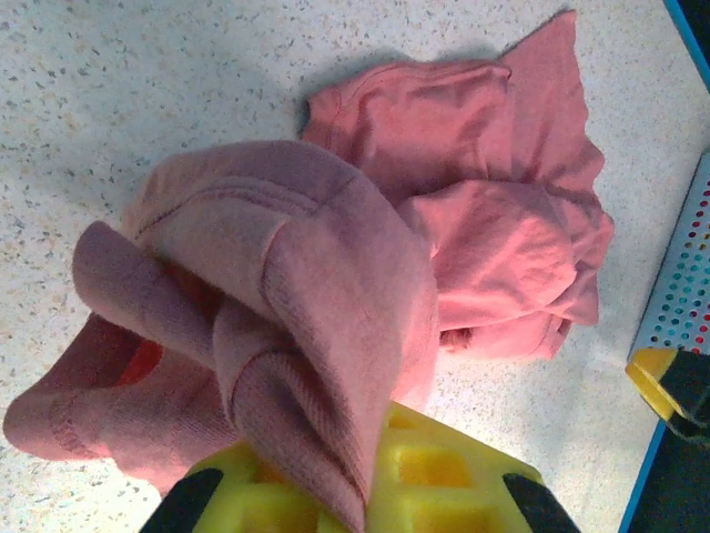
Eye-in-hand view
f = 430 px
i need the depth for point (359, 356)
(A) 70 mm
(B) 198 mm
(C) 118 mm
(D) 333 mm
(A) 70 mm
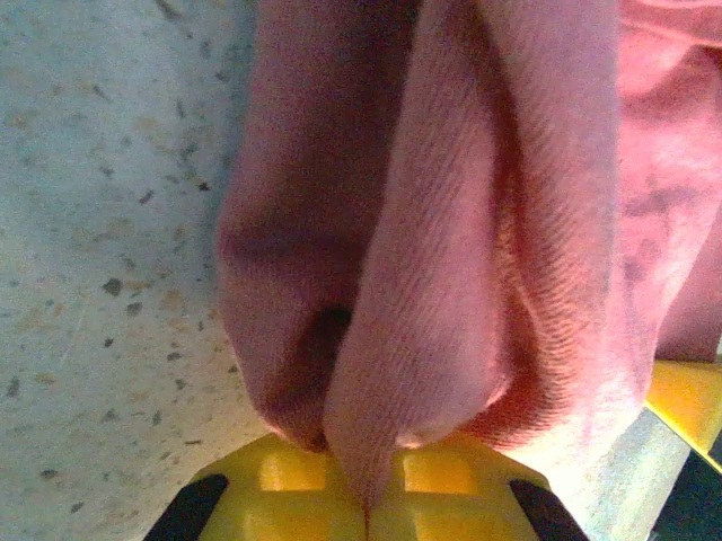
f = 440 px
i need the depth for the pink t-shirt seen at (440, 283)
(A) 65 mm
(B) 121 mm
(A) 65 mm
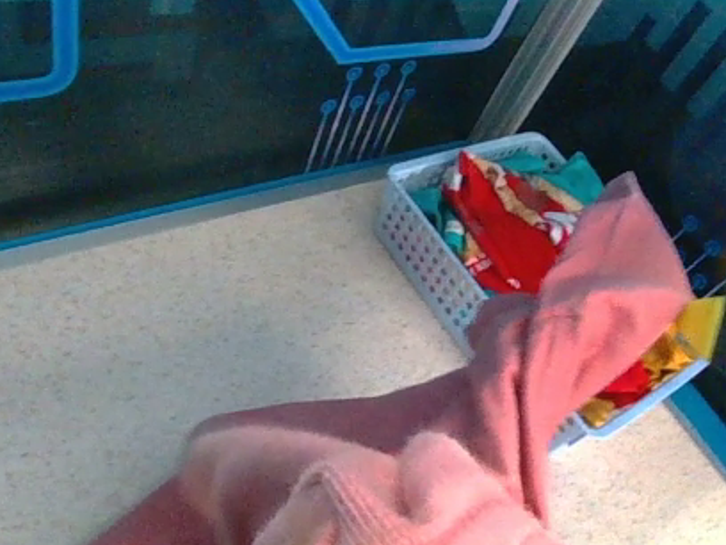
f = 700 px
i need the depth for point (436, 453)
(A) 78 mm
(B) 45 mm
(A) 78 mm
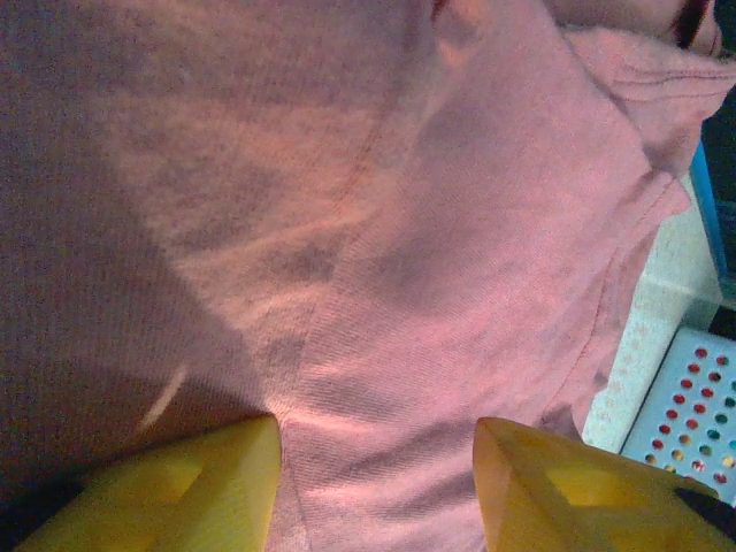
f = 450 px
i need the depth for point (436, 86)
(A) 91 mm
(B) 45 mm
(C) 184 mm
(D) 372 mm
(A) 91 mm
